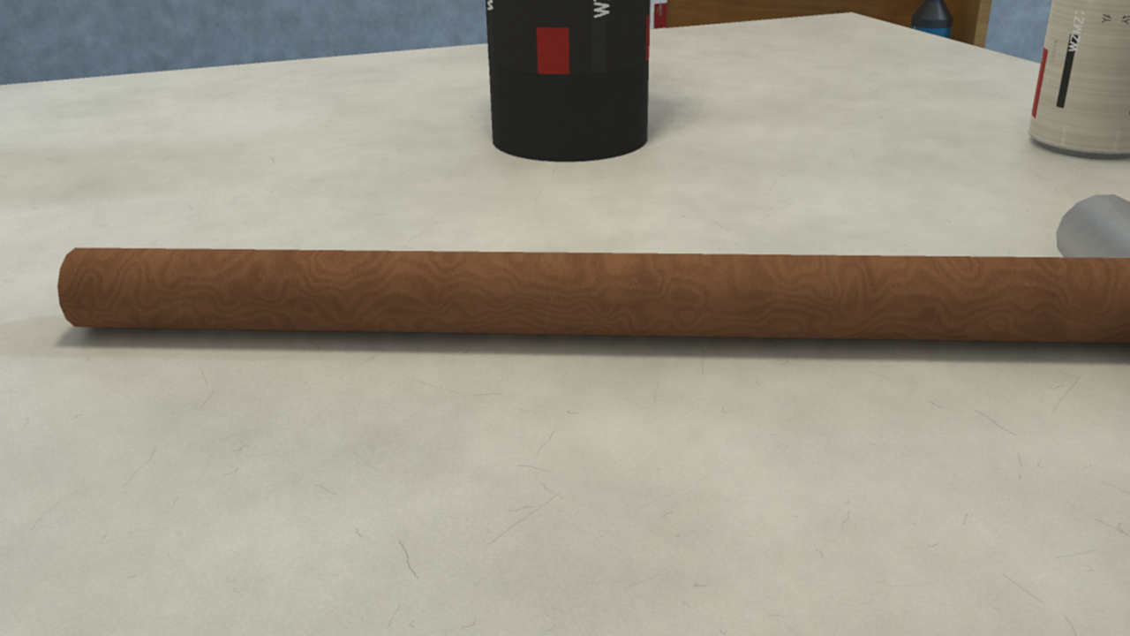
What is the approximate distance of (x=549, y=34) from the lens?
444 mm

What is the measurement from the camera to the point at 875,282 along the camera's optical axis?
0.291 meters

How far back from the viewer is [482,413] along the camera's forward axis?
272 mm

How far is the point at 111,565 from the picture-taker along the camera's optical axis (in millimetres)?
219

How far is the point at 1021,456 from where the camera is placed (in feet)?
0.821

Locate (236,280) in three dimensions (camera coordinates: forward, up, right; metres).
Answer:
(0.302, 0.011, -0.097)

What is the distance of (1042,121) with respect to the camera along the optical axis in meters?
0.469

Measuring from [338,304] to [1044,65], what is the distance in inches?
13.58

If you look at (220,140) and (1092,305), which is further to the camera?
(220,140)

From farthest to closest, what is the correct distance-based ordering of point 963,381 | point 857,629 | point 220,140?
1. point 220,140
2. point 963,381
3. point 857,629

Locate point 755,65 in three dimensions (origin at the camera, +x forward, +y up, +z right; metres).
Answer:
(0.641, 0.157, 0.119)

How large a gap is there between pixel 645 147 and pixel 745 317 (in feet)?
0.691

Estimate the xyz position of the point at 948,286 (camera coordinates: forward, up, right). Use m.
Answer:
(0.289, 0.009, 0.108)

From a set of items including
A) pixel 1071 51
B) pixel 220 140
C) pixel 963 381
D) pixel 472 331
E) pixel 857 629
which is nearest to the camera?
pixel 857 629

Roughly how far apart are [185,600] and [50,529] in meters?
0.045

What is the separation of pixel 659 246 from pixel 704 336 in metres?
0.080

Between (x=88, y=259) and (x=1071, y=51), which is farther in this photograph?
(x=1071, y=51)

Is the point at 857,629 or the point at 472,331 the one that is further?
the point at 472,331

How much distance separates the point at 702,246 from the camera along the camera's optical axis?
37.5 cm

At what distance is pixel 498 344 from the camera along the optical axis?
12.12 inches

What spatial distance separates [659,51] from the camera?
0.684m

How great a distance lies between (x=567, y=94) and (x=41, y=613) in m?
0.314

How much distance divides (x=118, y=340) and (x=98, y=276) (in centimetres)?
2.1
